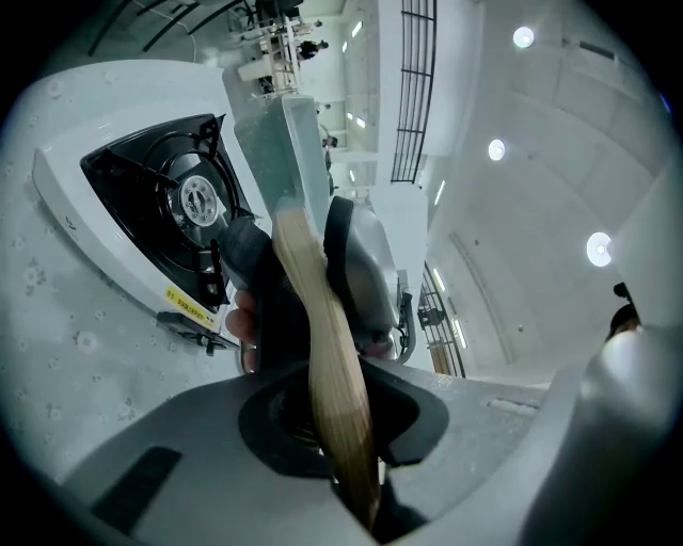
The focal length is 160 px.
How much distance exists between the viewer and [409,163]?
3953 mm

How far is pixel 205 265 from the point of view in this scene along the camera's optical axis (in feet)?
0.58

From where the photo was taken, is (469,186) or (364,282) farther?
(469,186)

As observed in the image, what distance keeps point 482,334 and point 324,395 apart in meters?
6.78

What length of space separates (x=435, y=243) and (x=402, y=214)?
352.4 cm

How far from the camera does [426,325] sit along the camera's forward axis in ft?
12.76

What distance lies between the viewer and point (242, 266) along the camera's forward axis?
0.311ft

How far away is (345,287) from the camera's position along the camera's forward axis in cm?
8.8

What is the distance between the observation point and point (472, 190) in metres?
3.70

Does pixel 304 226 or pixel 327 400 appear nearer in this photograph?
pixel 327 400

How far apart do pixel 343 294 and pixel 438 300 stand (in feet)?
16.92

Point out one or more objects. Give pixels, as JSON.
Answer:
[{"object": "white stove", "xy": [116, 271]}, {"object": "pan", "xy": [281, 140]}]

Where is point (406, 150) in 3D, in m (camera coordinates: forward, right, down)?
(3.607, 1.804, -3.370)

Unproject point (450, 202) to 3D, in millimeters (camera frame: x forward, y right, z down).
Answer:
(4642, 3801, -2470)

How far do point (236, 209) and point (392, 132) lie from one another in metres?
4.69

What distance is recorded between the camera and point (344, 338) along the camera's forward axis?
8.1 cm

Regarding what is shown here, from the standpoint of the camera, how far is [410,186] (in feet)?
13.79

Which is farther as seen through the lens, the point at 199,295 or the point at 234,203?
the point at 234,203
